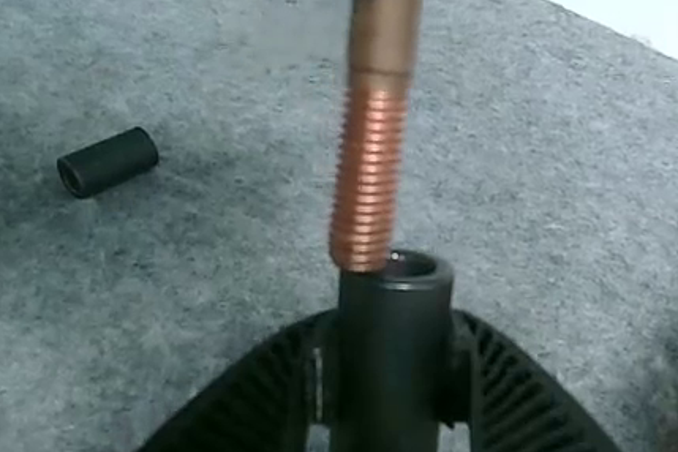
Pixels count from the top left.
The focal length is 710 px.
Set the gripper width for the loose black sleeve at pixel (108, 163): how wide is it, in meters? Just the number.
0.019
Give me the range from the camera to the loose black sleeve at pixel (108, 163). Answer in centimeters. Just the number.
27.8
